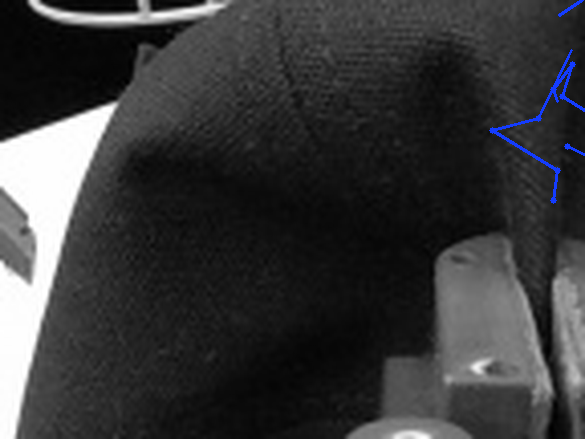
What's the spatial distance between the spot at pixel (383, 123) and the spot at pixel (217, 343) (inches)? Approx. 1.5in.
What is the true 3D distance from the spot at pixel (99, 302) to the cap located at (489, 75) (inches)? Approx. 2.2in.
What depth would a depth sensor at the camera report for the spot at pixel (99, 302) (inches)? Approx. 4.6in.
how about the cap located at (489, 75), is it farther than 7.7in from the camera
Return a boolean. False
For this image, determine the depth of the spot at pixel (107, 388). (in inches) Approx. 4.7in.
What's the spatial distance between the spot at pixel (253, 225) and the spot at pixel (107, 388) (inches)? Approx. 1.1in.
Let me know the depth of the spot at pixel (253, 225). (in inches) Approx. 4.5in.
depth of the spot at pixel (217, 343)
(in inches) Approx. 4.7in.
